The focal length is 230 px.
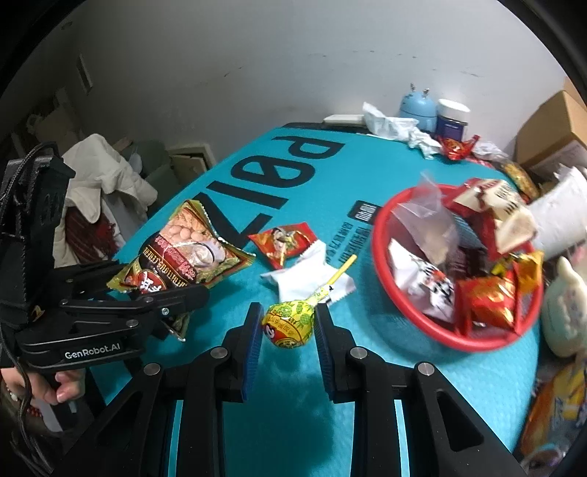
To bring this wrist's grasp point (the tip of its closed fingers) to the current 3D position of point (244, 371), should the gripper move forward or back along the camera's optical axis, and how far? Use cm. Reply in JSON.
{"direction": "back", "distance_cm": 5.7}

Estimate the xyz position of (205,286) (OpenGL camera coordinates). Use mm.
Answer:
(-62, -27, -159)

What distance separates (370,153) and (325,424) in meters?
0.408

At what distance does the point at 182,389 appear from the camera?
6.2cm

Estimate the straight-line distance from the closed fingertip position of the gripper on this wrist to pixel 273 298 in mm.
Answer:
95

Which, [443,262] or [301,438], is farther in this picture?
[443,262]

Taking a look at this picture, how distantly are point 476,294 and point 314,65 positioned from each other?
582 mm

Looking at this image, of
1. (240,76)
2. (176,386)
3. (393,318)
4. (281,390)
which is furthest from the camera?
(240,76)

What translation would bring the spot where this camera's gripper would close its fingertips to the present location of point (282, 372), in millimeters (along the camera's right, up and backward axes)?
(-7, -67, -43)

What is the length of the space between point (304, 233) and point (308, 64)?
0.482 m

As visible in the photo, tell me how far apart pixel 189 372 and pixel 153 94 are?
122.0 cm

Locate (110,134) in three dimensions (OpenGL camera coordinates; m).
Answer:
(-1.547, 1.009, -1.308)

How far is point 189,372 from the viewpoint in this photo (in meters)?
0.065

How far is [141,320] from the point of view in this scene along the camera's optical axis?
10.1 centimetres

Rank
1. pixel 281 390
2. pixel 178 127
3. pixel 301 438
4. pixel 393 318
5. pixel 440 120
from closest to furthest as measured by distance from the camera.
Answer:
pixel 301 438, pixel 281 390, pixel 393 318, pixel 440 120, pixel 178 127

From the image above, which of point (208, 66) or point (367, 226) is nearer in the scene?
point (367, 226)

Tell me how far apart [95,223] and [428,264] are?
33.79 inches

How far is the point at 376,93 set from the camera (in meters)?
0.404

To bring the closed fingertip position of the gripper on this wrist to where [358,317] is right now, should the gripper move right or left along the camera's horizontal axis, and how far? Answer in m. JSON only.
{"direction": "right", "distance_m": 0.062}

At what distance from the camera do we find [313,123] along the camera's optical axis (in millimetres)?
531

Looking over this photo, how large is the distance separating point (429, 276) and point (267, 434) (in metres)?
0.177

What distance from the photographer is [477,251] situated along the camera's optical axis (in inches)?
6.78

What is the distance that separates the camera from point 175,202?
0.375 metres

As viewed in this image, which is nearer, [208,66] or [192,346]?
[192,346]

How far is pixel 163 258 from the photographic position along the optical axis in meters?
0.144

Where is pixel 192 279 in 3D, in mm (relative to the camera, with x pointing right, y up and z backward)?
(-70, -21, -152)

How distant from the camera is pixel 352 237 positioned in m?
0.252
